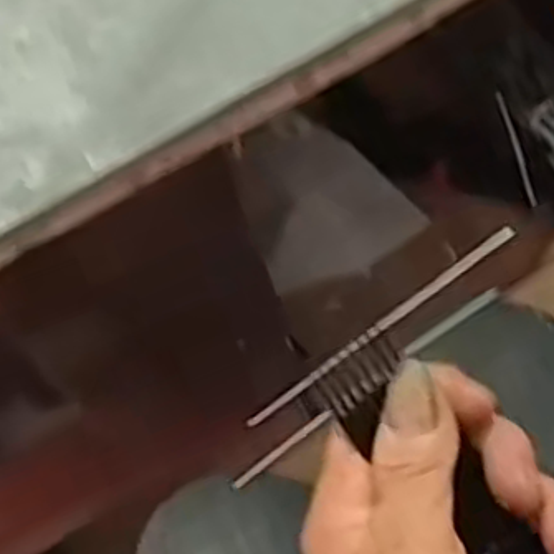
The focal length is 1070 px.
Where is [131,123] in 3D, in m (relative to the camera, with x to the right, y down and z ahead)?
(-0.057, -0.061, 0.434)

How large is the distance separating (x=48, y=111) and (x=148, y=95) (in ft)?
0.133

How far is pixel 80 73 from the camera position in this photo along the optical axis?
45.0 centimetres

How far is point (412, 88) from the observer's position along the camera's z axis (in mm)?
1245

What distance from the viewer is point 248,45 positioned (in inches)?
17.37

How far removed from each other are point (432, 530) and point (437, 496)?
0.011 m

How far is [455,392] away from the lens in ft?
1.030

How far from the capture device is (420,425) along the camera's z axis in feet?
1.010

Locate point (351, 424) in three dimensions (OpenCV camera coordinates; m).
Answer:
(0.023, 0.044, 0.319)

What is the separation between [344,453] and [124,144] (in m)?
0.172

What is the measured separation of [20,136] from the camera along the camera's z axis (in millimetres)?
440

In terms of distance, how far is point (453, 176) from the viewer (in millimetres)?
1269

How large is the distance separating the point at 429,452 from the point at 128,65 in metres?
0.224

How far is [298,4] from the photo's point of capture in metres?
0.448

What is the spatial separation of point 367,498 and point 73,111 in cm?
21.5

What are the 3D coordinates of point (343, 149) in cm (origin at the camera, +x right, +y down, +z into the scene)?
(7.3, -13.8, 116.1)

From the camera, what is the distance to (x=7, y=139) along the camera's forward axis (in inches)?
17.33

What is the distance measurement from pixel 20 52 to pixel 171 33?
0.063m
